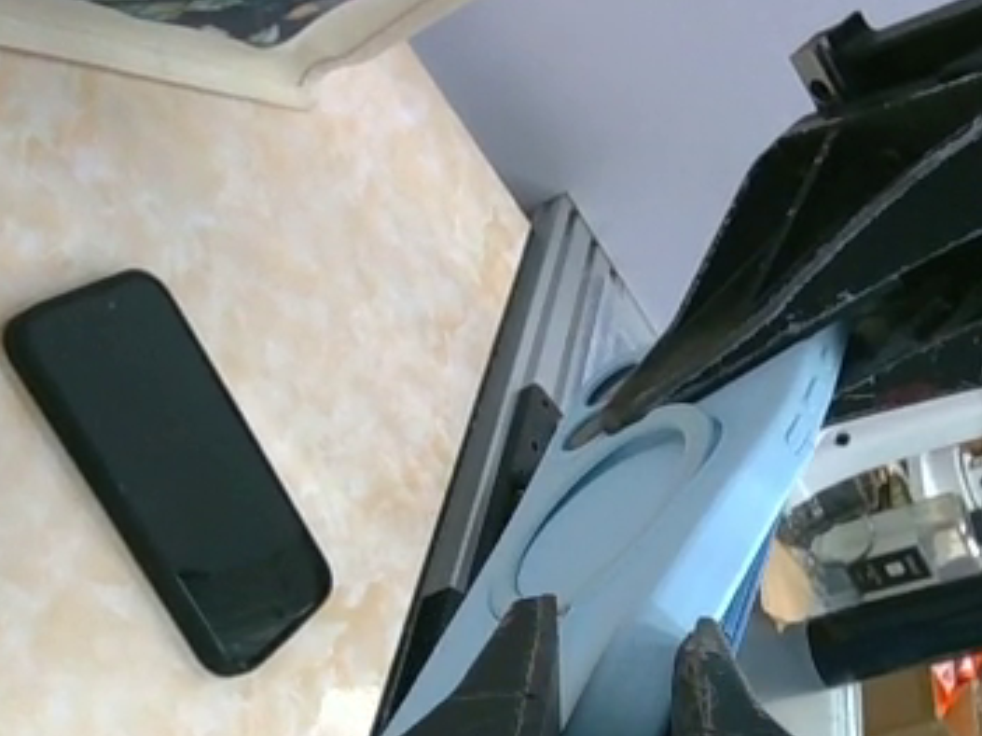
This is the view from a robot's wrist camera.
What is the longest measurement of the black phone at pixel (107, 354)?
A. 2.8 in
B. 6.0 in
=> B. 6.0 in
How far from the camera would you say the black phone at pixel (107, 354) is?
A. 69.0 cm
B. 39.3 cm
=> B. 39.3 cm
